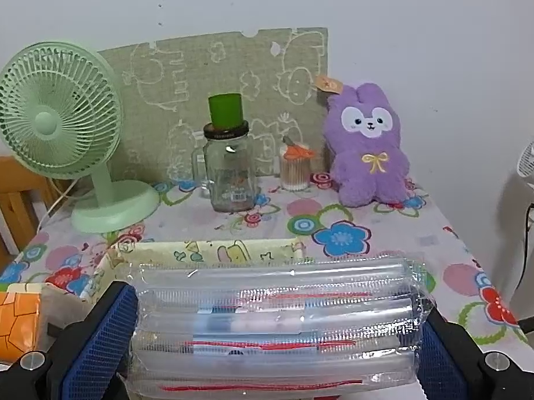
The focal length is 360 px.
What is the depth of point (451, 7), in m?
0.555
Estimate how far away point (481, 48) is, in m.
0.587
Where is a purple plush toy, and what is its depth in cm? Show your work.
Position in the image: (362, 124)
Edges: (332, 151), (400, 139)
Size in the image = √((400 − 332)² + (151 − 139)²) = 69 px
Actual size ≈ 11.7 cm
Distance = focal length × actual size / size in the image = 360 × 11.7 / 69 = 61.0 cm
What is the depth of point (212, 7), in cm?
56.8
